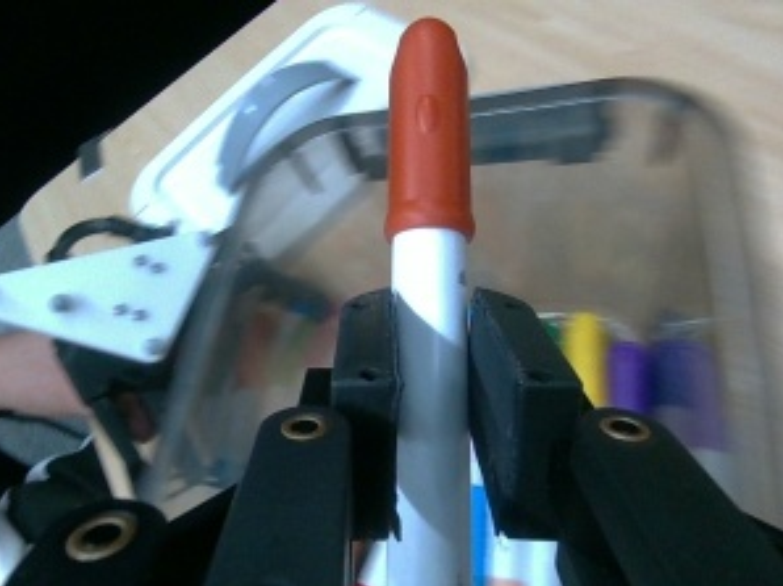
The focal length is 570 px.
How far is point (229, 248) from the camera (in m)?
0.209
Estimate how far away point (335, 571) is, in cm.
5.3
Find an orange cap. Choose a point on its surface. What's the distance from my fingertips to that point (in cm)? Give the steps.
Where the fingertips would meet: at (420, 348), depth ≈ 11.2 cm
Orange cap: at (426, 151), depth ≈ 11.8 cm
Forward = object depth - fingertip depth = 11.8 - 11.2 = 0.6 cm
Right of the fingertips ≈ 0.2 cm
Down from the fingertips ≈ -4.0 cm
Total distance = sqrt(forward^2 + right^2 + down^2) = sqrt(0.6^2 + 0.2^2 + (-4.0)^2) = 4.0 cm
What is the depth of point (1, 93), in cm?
83.8
